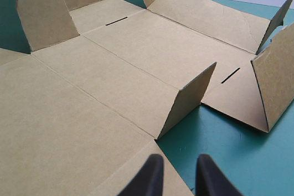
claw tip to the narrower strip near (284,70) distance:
31.1 cm
